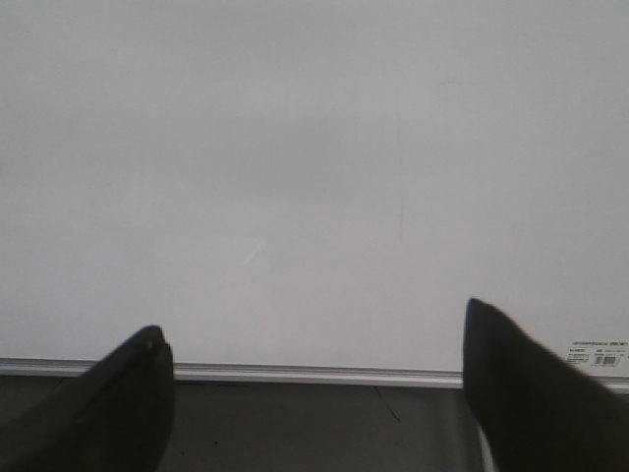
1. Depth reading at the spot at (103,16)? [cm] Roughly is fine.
30
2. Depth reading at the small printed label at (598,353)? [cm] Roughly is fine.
42
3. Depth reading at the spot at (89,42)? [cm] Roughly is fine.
31
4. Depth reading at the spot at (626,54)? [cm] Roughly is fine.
31
